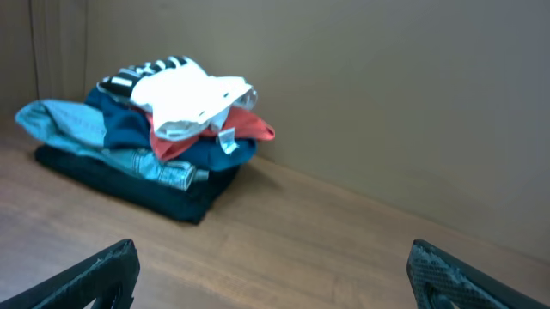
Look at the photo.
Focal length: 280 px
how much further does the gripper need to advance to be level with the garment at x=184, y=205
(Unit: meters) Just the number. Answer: 0.254
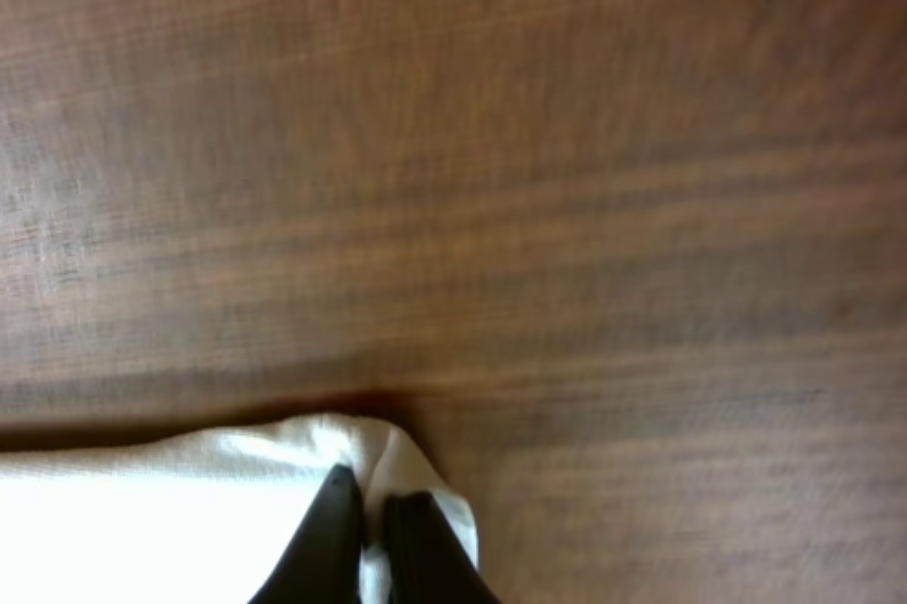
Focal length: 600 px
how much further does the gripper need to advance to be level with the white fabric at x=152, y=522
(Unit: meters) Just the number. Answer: 0.009
